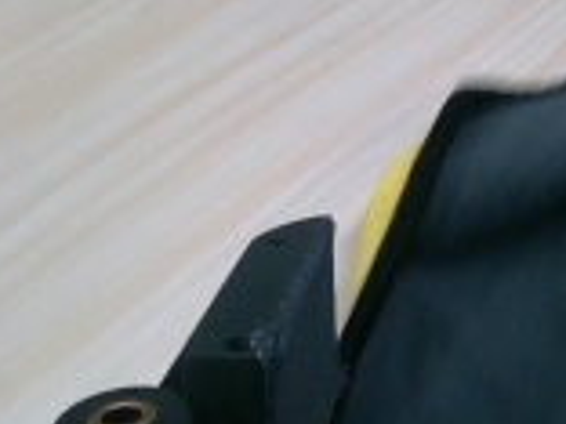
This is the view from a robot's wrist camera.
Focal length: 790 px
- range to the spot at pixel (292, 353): 8 cm.
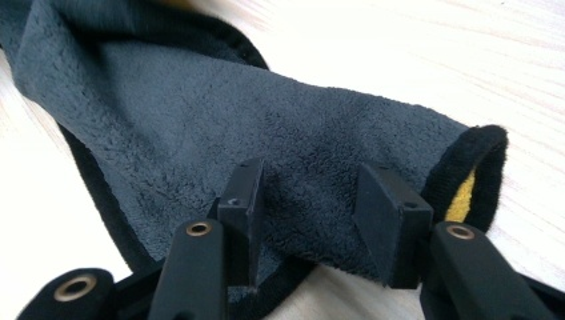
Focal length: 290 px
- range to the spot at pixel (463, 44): 16 cm.
